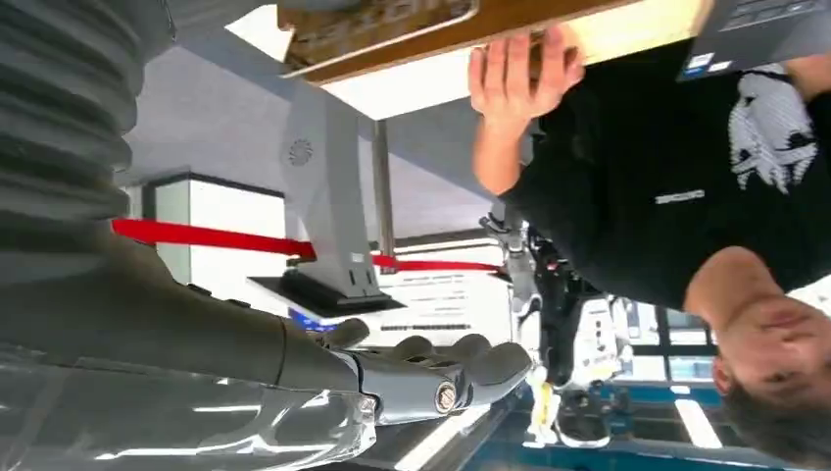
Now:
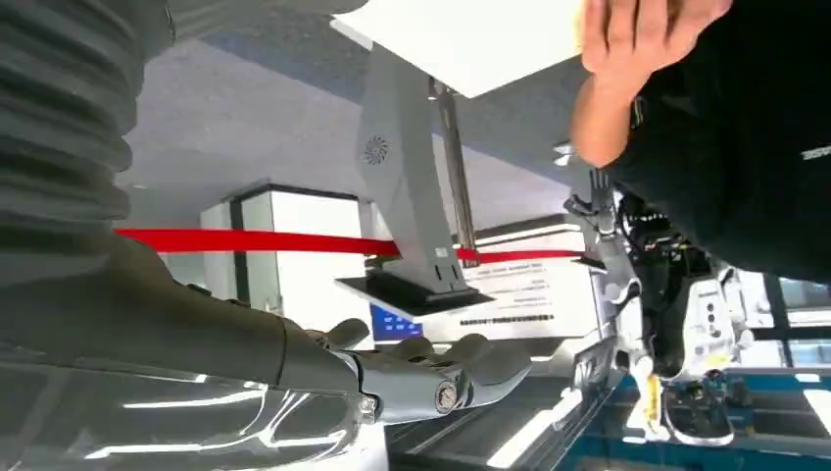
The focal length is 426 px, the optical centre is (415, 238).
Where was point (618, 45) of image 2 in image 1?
[496, 96]
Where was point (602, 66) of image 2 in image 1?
[487, 110]
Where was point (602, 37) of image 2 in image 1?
[482, 88]
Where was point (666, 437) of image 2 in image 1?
[554, 440]
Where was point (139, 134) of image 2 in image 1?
hidden
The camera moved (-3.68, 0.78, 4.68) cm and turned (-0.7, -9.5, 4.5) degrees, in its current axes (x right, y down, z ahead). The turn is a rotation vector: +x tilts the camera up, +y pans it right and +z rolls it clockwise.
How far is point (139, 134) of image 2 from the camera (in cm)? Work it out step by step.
In image 1: hidden, so can't triangulate
Estimated depth ≈ 206.4 cm
